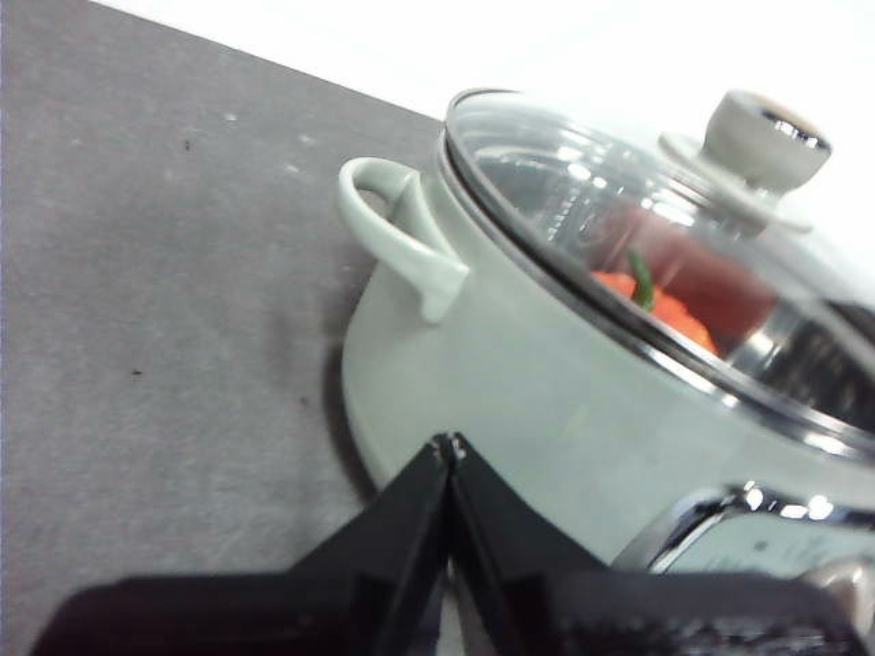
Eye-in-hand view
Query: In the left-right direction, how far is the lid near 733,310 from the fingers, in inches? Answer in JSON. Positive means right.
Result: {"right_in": 5.8}
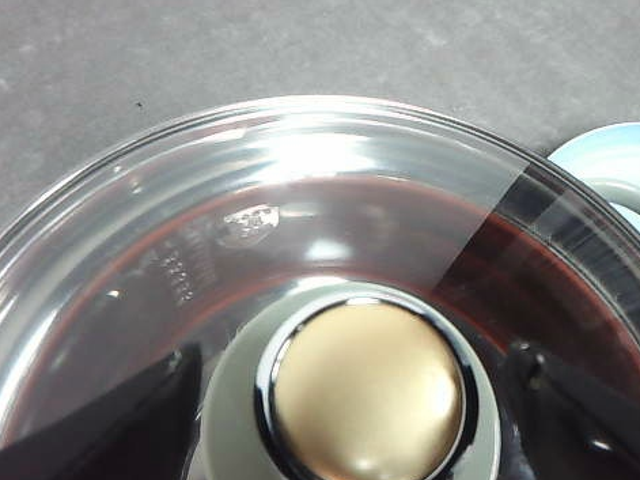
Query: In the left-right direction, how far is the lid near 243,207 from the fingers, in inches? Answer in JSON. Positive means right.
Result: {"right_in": -1.6}
